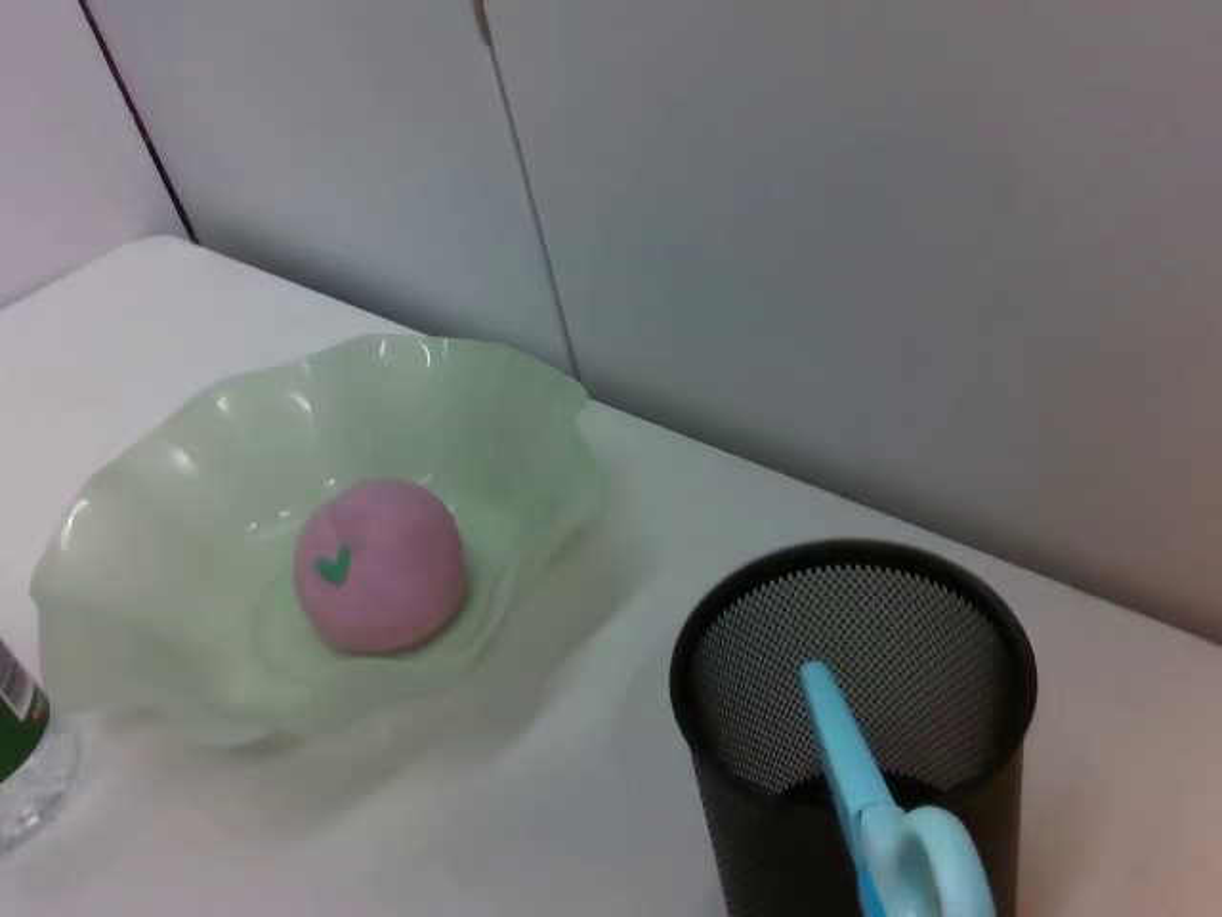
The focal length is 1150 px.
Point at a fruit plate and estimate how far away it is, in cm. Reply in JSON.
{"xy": [163, 593], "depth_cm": 46.6}
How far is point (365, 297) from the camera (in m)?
0.696
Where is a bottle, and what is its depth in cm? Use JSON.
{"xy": [41, 746], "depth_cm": 40.7}
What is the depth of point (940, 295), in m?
0.385
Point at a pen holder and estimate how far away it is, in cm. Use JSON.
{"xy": [930, 660], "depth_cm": 30.3}
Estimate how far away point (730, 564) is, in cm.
44.9
